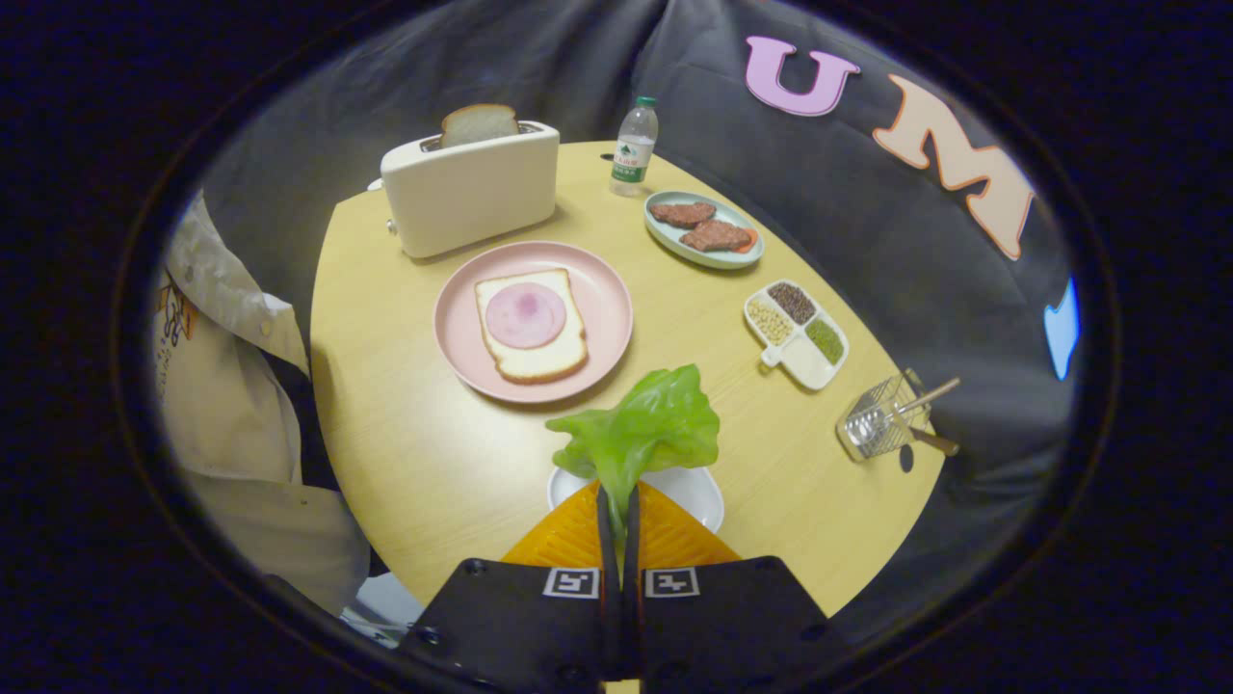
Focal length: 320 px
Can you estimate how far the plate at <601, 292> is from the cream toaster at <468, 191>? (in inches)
about 8.3 inches
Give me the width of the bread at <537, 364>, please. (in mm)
about 98 millimeters
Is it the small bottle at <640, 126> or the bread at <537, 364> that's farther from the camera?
the small bottle
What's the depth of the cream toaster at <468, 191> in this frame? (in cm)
about 27.5 centimeters
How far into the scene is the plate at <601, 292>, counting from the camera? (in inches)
about 13.4 inches
